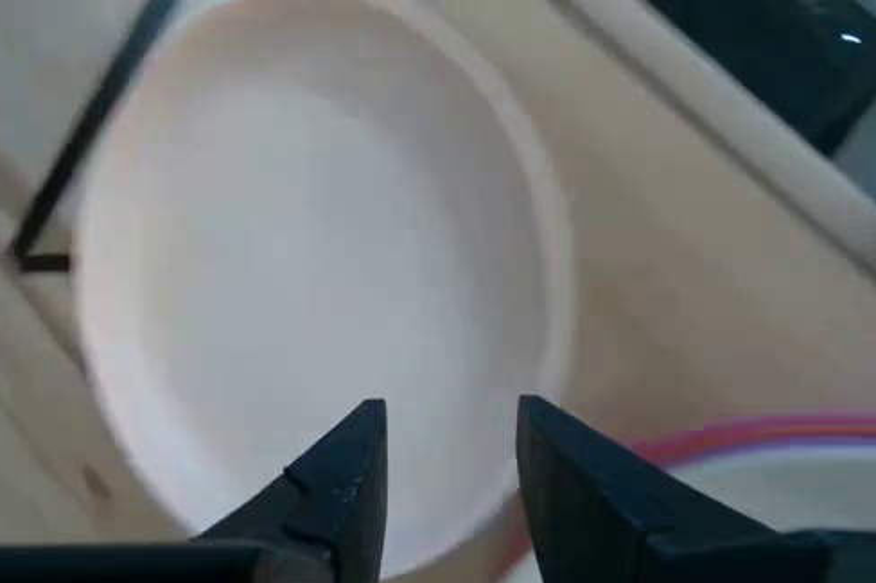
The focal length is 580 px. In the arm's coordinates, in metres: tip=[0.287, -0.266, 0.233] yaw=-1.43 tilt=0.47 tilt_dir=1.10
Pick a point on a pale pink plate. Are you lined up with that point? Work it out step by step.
Pale pink plate: pixel (316, 269)
Going straight down, the gripper lands at: (523, 366)
Offset right in the image ≈ -0.078 m
Offset up in the image ≈ 0.028 m
Image right, in the arm's axes = (cos(yaw), sin(yaw)) = (cos(-1.43), sin(-1.43)) = (0.140, -0.990)
Image up, in the arm's axes = (-sin(yaw), cos(yaw)) = (0.990, 0.140)
Move = offset right × image right + offset up × image up = -0.078 × (0.140, -0.990) + 0.028 × (0.990, 0.140) = (0.017, 0.081) m
Goal = tip + move = (0.287, -0.266) + (0.017, 0.081) = (0.304, -0.185) m
Distance to move = √(0.017² + 0.081²) = 0.083 m
Lined up (within 0.02 m)? 0.083 ≥ 0.02, so no
